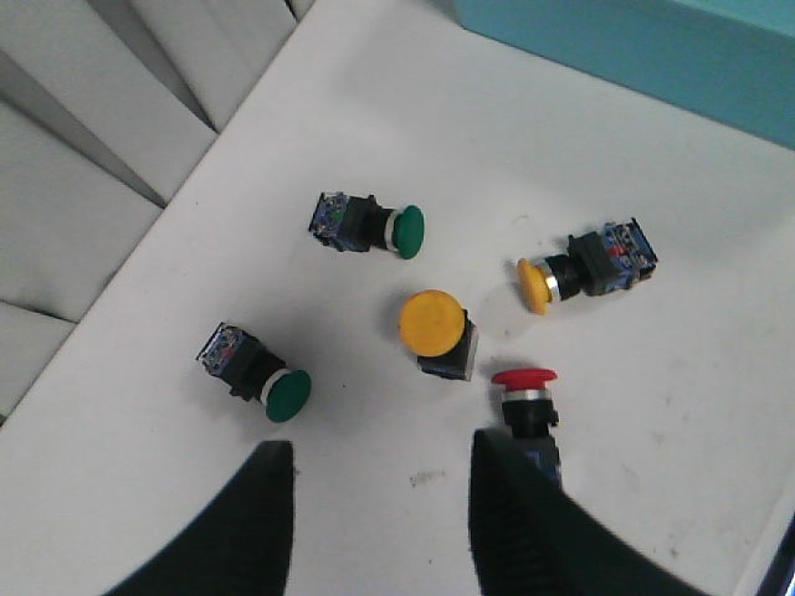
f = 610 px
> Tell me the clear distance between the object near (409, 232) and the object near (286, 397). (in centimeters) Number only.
10
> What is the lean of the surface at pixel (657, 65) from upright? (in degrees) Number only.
2
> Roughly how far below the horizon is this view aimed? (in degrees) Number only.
67
